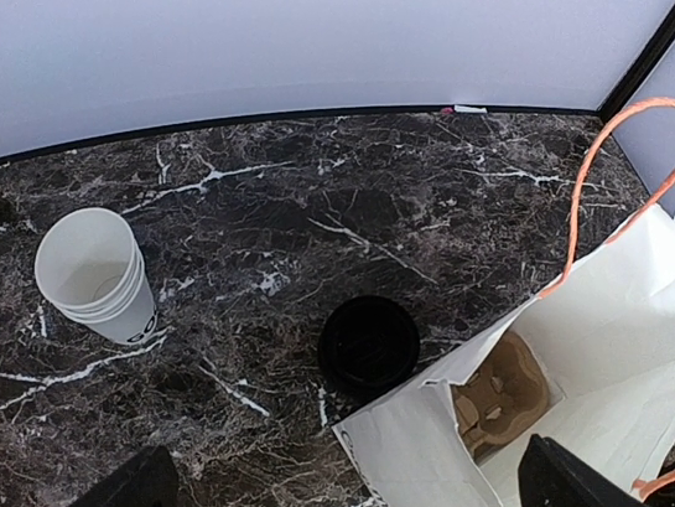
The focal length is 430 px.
Input: camera to the brown cardboard carrier at 499,407 distance pls
(a) 0.417 meters
(b) 0.260 meters
(c) 0.669 meters
Output: (a) 0.417 meters
Input: So which is further, the spot at 299,103 or the spot at 234,342?
(a) the spot at 234,342
(b) the spot at 299,103
Output: (b) the spot at 299,103
Input: Please report the distance between the lens and the spot at 624,389.
(a) 0.068 meters
(b) 0.276 meters
(c) 0.108 meters
(d) 0.173 meters
Output: (b) 0.276 meters
